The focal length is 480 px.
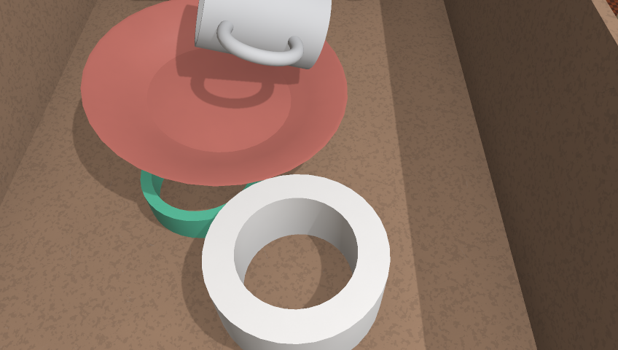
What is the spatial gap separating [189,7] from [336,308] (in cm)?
29.6

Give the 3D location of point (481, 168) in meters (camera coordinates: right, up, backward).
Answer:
(0.140, 0.006, -0.389)

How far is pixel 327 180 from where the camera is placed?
0.325 meters

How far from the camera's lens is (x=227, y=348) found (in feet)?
1.004

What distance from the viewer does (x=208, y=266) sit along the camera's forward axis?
288 mm

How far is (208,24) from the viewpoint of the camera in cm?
33.8

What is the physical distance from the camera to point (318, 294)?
0.327m

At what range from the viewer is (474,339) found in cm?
30.7

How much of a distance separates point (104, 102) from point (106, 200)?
0.251ft

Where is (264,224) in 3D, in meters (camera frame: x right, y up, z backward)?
(-0.031, -0.034, -0.329)

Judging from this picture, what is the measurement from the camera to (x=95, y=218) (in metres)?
0.366

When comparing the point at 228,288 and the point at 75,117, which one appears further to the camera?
the point at 75,117

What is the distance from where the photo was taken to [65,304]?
0.326m

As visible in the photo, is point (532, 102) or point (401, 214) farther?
point (401, 214)

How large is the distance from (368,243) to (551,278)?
0.109m

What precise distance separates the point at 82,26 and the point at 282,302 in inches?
14.75
